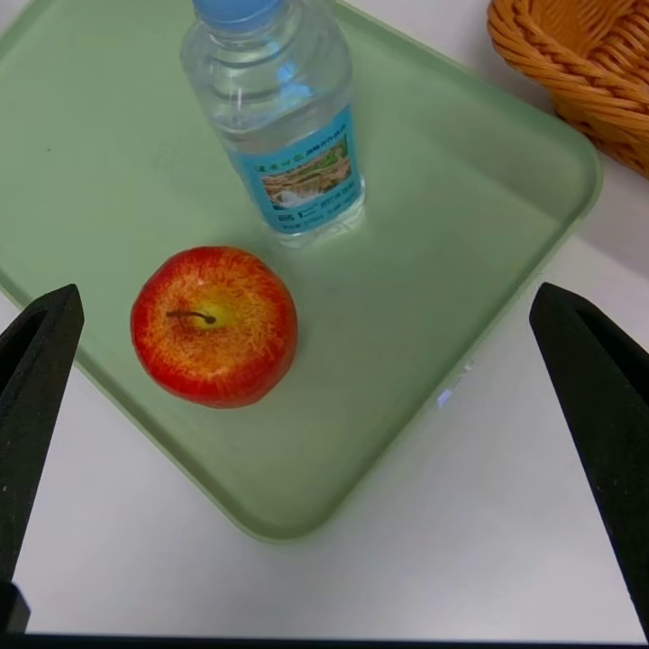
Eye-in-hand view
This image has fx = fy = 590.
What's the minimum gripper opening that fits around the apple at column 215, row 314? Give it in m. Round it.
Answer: 0.08 meters.
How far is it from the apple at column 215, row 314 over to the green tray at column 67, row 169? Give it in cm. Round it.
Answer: 18 centimeters.
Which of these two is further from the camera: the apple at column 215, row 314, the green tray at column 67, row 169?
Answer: The green tray.
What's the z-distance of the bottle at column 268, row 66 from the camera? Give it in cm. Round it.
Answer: 20 centimeters.
